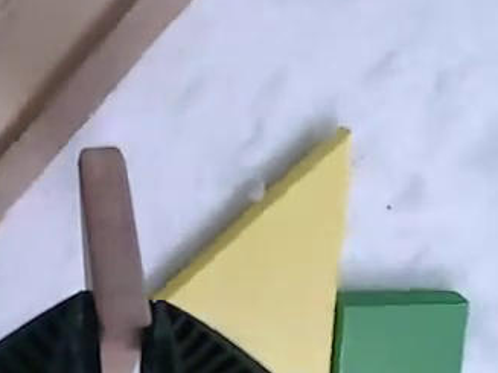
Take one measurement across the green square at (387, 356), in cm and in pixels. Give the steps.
Real size ≈ 3.3 cm
Edges: (332, 356), (462, 356)
Size in the image = 462 − 332 = 130 px
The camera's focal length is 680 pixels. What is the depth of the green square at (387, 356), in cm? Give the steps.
Distance from the camera = focal length × real size ÷ size in the image = 680 × 3.3 ÷ 130 = 17.3 cm
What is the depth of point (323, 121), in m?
0.17
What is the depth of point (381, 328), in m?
0.18
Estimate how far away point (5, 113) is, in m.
0.17
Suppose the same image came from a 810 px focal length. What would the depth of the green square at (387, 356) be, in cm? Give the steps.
Distance from the camera = focal length × real size ÷ size in the image = 810 × 3.3 ÷ 130 = 20.6 cm
